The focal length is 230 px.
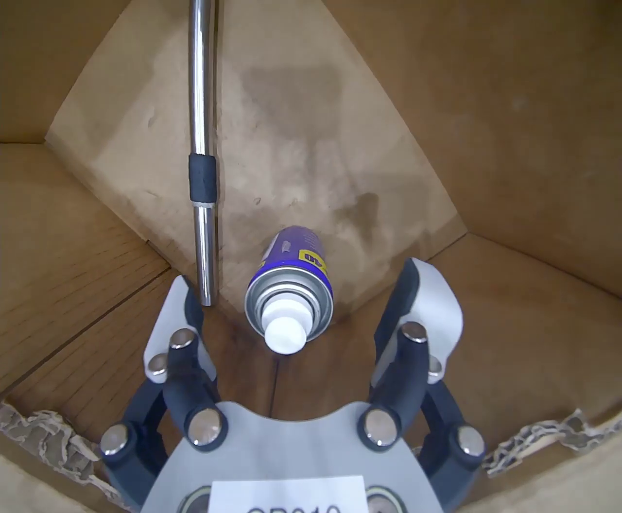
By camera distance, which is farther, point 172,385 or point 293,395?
point 293,395

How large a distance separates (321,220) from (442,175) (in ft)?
0.315

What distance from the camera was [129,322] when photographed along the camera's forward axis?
0.156 meters

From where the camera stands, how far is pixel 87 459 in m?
0.098

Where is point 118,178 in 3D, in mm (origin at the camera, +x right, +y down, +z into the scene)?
(-150, -61, 185)

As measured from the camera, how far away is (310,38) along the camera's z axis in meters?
0.147

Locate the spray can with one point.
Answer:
(291, 286)

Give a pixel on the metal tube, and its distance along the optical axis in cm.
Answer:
(201, 145), 16.3 cm

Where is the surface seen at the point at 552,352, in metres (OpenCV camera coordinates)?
(0.110, 0.044, 0.095)

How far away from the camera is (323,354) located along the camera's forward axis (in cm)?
20.3

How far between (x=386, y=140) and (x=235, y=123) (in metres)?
0.110

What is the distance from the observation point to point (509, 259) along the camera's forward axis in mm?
148

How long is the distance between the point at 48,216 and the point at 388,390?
229 millimetres

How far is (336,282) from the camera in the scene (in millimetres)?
214

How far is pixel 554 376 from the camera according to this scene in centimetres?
8.9

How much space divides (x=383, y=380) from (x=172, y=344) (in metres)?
0.069

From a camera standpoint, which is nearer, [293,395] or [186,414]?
[186,414]

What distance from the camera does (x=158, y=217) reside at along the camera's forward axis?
0.196 metres

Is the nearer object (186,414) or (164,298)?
(186,414)
